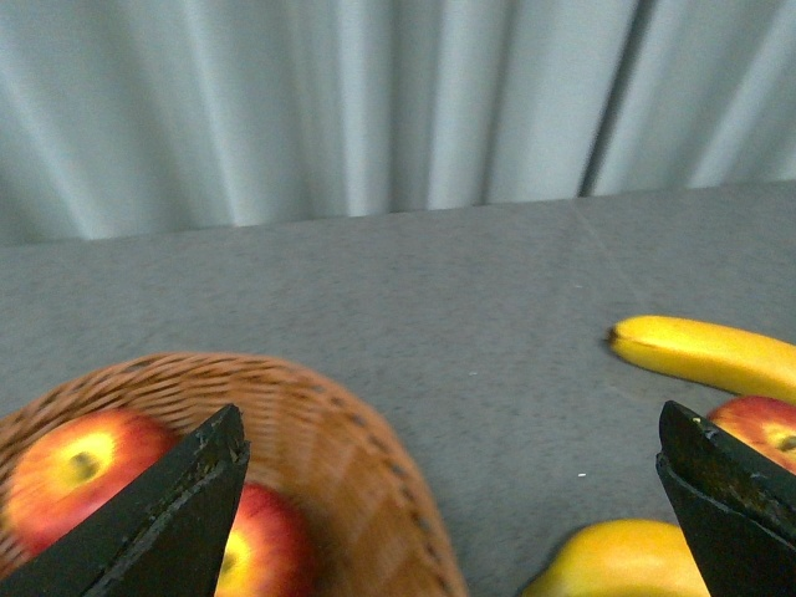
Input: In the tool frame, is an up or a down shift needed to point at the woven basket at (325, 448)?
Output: Down.
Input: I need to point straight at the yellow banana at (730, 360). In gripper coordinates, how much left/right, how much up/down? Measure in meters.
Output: Right by 0.212 meters, down by 0.125 meters.
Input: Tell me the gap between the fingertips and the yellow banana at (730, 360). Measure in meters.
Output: 0.309 meters.
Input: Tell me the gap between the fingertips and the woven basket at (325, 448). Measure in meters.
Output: 0.168 meters.
